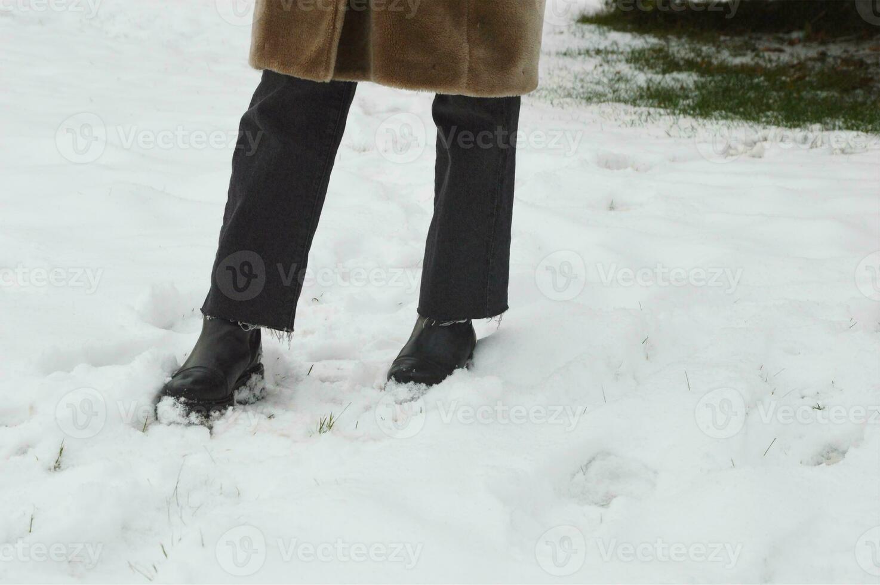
the black leather ankle boot at (215, 368) width (cm)	9
the black jeans at (299, 193) width (cm)	43
distance the black jeans at (299, 193) to the black leather ankle boot at (215, 368) (cm)	29
distance from camera to the black leather ankle boot at (215, 368) (cm)	179
the black jeans at (299, 193) distance from viewpoint (cm)	179
